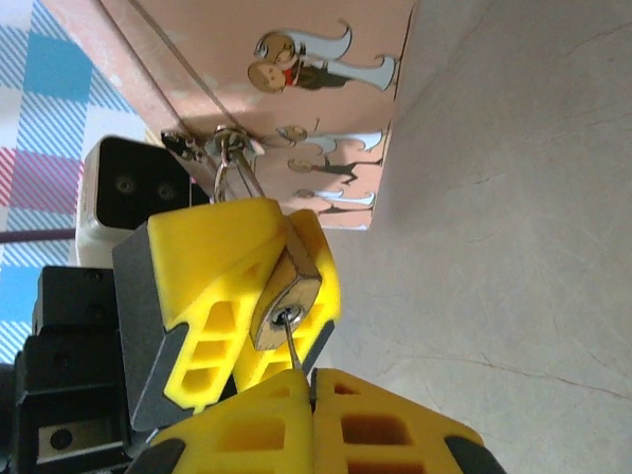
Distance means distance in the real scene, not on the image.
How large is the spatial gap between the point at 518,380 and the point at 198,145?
14.7 centimetres

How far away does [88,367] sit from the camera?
5.22 inches

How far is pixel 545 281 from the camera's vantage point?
0.155 m

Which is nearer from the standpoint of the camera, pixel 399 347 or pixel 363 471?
pixel 363 471

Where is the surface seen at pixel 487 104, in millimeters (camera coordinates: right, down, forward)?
(79, -61, 193)

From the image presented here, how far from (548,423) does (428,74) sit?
0.605 feet

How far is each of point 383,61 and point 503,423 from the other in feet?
0.469

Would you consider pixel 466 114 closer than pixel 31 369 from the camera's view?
No

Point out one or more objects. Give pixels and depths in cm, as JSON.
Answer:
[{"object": "tabletop", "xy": [524, 245], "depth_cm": 16.5}, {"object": "pink tin", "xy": [291, 46], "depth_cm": 10.3}, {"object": "padlock", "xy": [283, 292], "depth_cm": 10.5}, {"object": "key", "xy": [293, 357], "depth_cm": 11.7}]

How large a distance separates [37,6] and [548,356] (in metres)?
0.772

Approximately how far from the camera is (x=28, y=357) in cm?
12.6

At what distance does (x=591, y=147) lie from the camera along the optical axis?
0.145 metres

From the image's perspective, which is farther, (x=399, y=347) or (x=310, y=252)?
(x=399, y=347)

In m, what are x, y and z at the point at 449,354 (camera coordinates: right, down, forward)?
(0.062, 0.055, 0.196)

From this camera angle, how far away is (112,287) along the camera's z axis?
0.149 m

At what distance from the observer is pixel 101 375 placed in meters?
0.133

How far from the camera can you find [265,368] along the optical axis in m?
0.129

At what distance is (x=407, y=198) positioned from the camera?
0.243m
